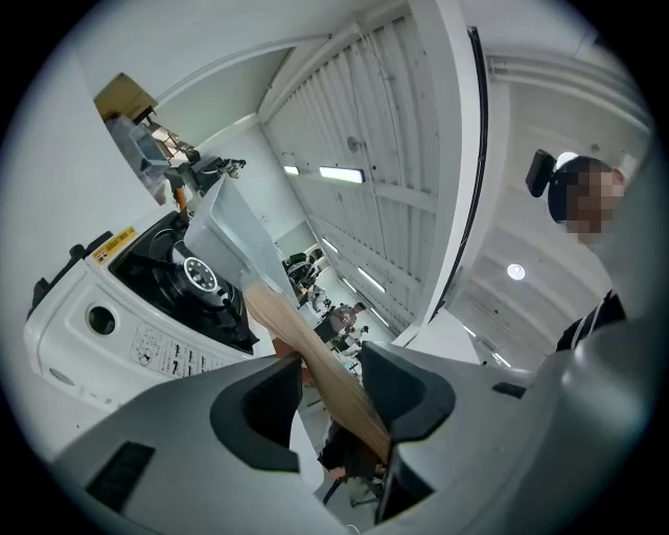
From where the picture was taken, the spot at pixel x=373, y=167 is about 2111 mm away.
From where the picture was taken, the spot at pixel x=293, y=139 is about 3461 mm away.
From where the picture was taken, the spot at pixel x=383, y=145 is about 1690 mm away.
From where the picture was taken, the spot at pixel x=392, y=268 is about 3686 mm away.
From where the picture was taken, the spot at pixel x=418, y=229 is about 2192 mm away.
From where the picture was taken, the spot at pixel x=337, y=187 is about 3430 mm away.
